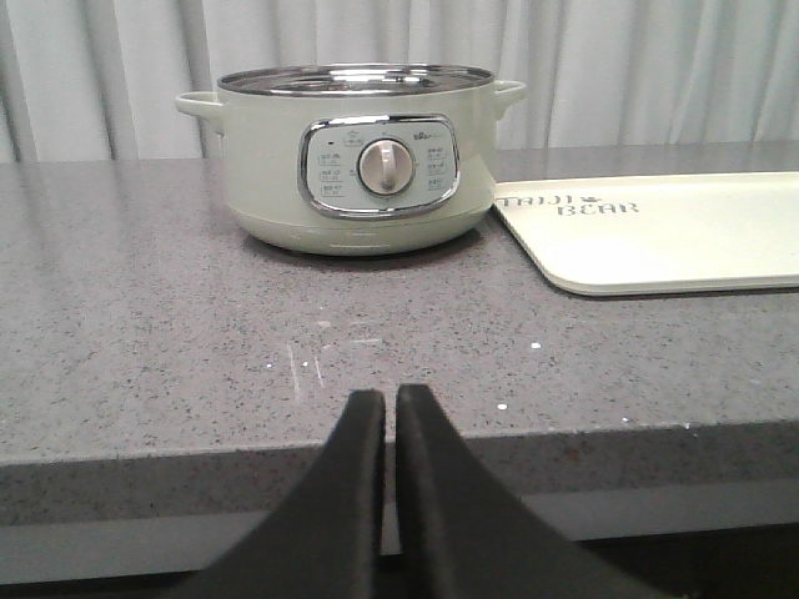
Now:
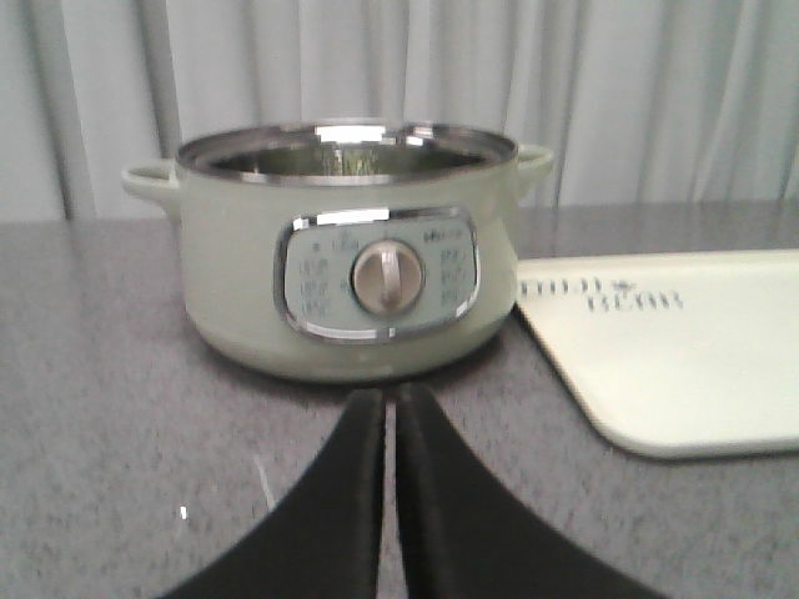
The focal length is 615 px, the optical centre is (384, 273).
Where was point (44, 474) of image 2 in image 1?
[130, 309]
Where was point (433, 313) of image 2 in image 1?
[423, 197]
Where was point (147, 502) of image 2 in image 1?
[209, 322]
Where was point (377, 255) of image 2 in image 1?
[378, 149]
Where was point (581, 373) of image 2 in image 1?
[543, 251]
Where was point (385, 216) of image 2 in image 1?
[384, 119]
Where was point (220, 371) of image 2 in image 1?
[255, 254]
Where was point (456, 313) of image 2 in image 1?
[441, 198]
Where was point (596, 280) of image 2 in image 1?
[568, 196]
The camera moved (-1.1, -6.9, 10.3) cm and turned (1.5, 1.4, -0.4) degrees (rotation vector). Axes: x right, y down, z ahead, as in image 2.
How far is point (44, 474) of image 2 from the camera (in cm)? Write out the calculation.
Same point in image 1: (130, 309)
Lens distortion: small
Without the rotation = (130, 309) rotated by (-1.5, -1.4, 0.4) degrees = (111, 324)
Shift in y = 324 - 474 = -150 px
Pixels from centre = 324 - 273 = 51 px
Depth = (focal length * move down - pixels from centre * move ahead) / shift = (615 * (-6.9) - 51 * 10.3) / (-150) = (-4243.5 - 525.3) / (-150) = -4768.8 / (-150) = 31.8 cm
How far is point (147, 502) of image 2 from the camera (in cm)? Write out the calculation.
Same point in image 1: (209, 322)
Lens distortion: small
Without the rotation = (209, 322) rotated by (-1.5, -1.4, 0.4) degrees = (192, 337)
Shift in y = 337 - 502 = -165 px
Pixels from centre = 337 - 273 = 64 px
Depth = (focal length * move down - pixels from centre * move ahead) / shift = (615 * (-6.9) - 64 * 10.3) / (-165) = (-4243.5 - 659.2) / (-165) = -4902.7 / (-165) = 29.7 cm
